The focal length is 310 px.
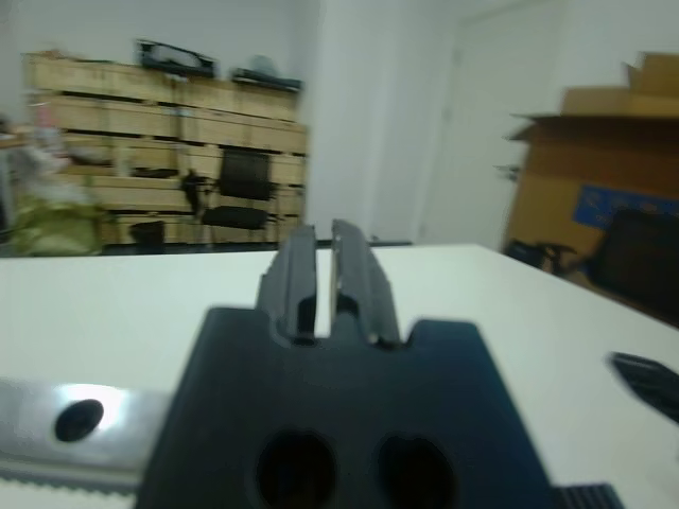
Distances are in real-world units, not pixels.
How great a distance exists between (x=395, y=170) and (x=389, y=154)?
0.161 meters

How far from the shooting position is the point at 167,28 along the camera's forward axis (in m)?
2.430

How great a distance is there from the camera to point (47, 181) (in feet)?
5.825

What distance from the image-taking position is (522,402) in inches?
13.82

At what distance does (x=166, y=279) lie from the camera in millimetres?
532

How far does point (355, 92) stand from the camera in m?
2.580

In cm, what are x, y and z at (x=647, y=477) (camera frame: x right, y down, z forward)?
(29.9, 20.3, 26.6)

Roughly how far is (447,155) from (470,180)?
37.7cm

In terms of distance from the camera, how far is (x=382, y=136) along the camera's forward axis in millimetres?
2791

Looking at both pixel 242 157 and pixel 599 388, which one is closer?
pixel 599 388

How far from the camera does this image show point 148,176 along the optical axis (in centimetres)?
218.3

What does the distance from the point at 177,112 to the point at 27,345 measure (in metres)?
2.383

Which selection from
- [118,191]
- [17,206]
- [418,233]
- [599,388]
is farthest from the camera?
[418,233]

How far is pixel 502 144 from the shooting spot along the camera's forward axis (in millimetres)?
2465

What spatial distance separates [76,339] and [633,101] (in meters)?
2.295

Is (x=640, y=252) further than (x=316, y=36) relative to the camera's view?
No

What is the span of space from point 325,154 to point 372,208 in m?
0.705

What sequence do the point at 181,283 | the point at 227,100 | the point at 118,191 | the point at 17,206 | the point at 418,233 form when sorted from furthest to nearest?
the point at 418,233
the point at 227,100
the point at 118,191
the point at 17,206
the point at 181,283

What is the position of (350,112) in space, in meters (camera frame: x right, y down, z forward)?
(0.249, -1.198, 2.615)

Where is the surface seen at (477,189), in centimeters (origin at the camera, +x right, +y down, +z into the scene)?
(134.5, -57.3, 268.1)

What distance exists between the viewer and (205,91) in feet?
7.868

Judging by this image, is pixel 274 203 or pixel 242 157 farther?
pixel 274 203

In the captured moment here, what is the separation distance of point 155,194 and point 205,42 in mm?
1389
